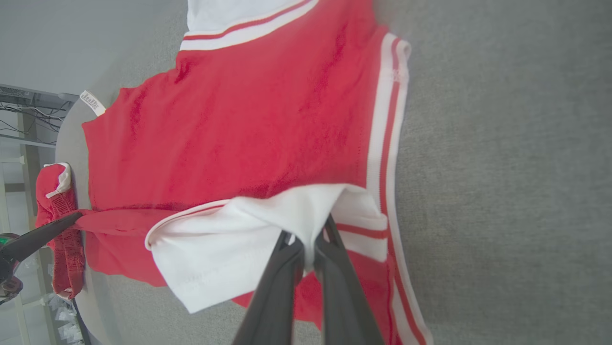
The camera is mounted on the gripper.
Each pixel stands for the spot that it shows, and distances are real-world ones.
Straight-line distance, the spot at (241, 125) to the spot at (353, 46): 9.6 centimetres.
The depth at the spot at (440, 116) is 13.0 centimetres.
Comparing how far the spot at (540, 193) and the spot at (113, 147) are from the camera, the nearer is the spot at (540, 193).
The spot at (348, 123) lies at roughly 14.7 centimetres from the camera.
